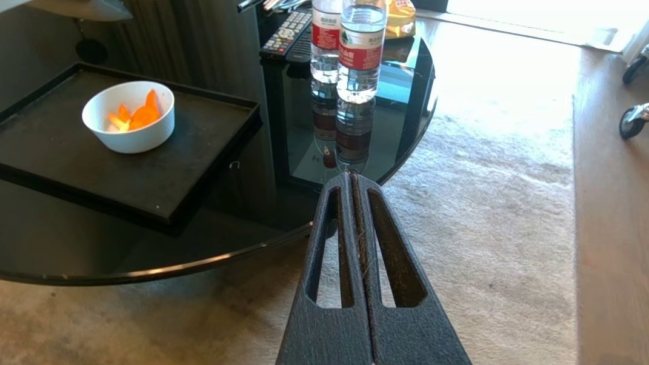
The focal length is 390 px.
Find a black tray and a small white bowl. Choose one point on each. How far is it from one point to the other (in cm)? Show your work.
Black tray: at (32, 148), depth ≈ 55.2 cm
Small white bowl: at (132, 142), depth ≈ 52.3 cm
Gap across the image ≈ 15.9 cm
Depth gap = 55.2 − 52.3 = 2.9 cm
Total distance = √(gap across the image² + depth gap²) = √(15.9² + 2.9²) = 16.2 cm
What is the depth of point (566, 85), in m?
1.476
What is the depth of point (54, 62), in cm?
72.0
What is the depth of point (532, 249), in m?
0.991
